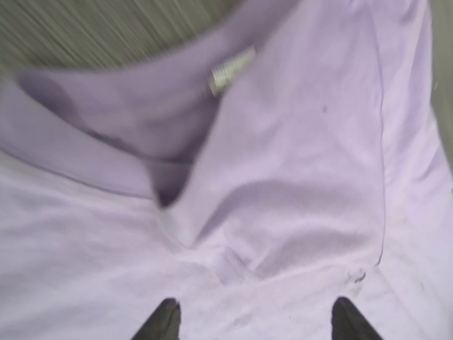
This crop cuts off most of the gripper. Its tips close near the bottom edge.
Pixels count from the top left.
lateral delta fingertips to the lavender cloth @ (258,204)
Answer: 0.5 cm right
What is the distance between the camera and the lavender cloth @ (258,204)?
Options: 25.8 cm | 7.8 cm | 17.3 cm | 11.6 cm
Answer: 17.3 cm
